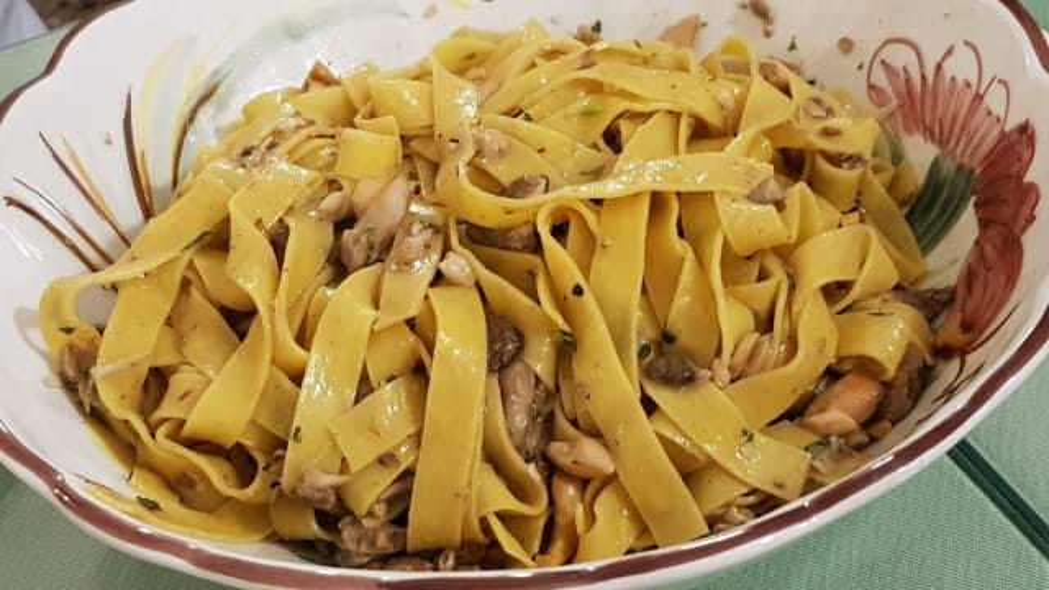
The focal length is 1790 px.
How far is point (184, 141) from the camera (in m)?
0.531
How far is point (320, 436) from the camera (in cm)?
44.5
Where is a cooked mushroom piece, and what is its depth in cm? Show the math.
Pixel: (376, 226)
Edges: (346, 269), (407, 179)
Span in the image = sqrt((407 - 346)^2 + (269 - 179)^2) = 109 px
Physical span: about 2.9 cm
Distance = focal length * physical span / span in the image = 1790 * 2.9 / 109 = 47.6 cm
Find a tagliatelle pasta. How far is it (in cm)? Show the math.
Pixel: (507, 305)
Edges: (61, 371), (913, 253)
Span in the image = sqrt((913 - 61)^2 + (371 - 253)^2) = 860 px
Physical span: about 22.2 cm
Distance = focal length * physical span / span in the image = 1790 * 22.2 / 860 = 46.2 cm
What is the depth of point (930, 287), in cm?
48.2
